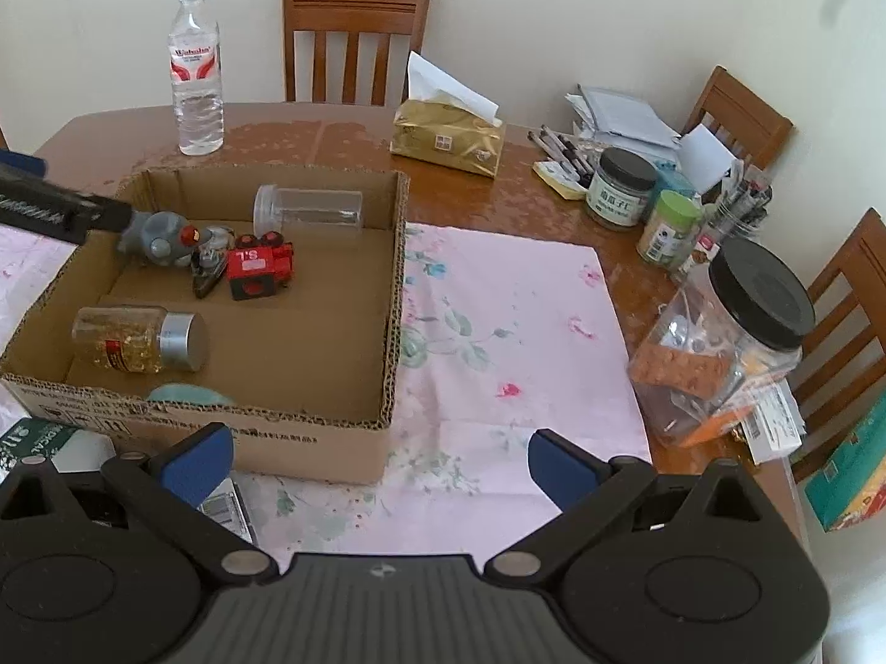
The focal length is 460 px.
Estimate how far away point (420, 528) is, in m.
0.255
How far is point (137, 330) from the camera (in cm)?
26.6
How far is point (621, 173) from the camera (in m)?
0.426
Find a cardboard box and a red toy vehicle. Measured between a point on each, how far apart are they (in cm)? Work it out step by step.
Cardboard box: at (306, 361), depth: about 31.0 cm
Red toy vehicle: at (259, 264), depth: about 33.4 cm
Offset in the image plane: about 8.1 cm
Depth offset = 33.4 - 31.0 = 2.4 cm
Total distance = sqrt(offset in the image plane^2 + depth offset^2) = sqrt(8.1^2 + 2.4^2) = 8.4 cm
